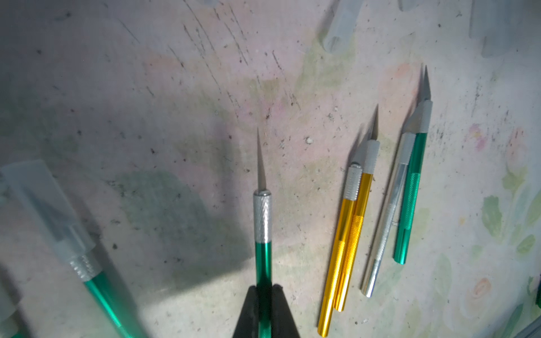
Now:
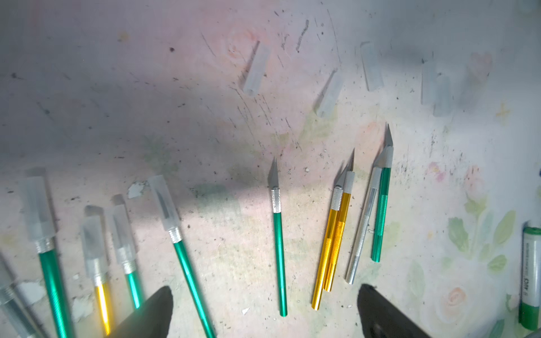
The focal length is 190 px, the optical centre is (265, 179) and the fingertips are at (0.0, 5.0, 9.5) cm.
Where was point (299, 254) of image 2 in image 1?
[299, 265]
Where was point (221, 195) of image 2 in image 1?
[169, 189]
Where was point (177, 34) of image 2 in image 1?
out of view
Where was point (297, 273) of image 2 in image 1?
[298, 292]
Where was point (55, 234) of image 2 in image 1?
out of view
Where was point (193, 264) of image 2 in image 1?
[133, 304]
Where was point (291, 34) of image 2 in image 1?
out of view
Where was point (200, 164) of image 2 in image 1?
[121, 136]
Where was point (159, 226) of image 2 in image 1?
[53, 253]
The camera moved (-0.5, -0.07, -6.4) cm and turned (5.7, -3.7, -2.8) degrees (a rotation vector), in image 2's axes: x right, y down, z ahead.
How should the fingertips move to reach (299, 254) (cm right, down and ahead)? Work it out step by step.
Match in image 1: (299, 265)
Lens distortion: small
Without the rotation = (299, 265) rotated by (-5.7, 3.7, 2.8) degrees = (309, 292)
Parallax in y = 292 - 254 = 38 px
Pixels from centre = 292 - 179 = 113 px
Depth = (focal length * move down - pixels from centre * move ahead) / parallax = (190 * (-0.07) - 113 * (-6.4)) / 38 = (-13.3 - (-723.2)) / 38 = 709.9 / 38 = 18.7 cm
Right of the camera: about 3.4 cm
Down from the camera: about 6.9 cm
Offset = (right, down, depth) - fingertips = (3.4, 6.9, 18.7) - (0.0, 5.0, 9.5) = (3.4, 1.9, 9.2) cm
Would the fingertips close on that exact spot? no
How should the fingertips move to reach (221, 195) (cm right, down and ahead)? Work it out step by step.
Match in image 1: (169, 189)
Lens distortion: small
Without the rotation = (169, 189) rotated by (-5.7, 3.7, 2.8) degrees = (182, 203)
Parallax in x = 182 - 221 = -39 px
Pixels from centre = 182 - 265 = -83 px
Depth = (focal length * move right - pixels from centre * move ahead) / parallax = (190 * (-0.5) - (-83) * (-6.4)) / (-39) = (-95 - 531.2) / (-39) = -626.2 / (-39) = 16.1 cm
Right of the camera: about -3.7 cm
Down from the camera: about 1.2 cm
Offset = (right, down, depth) - fingertips = (-3.7, 1.2, 16.1) - (0.0, 5.0, 9.5) = (-3.7, -3.8, 6.6) cm
Would the fingertips close on that exact spot? no
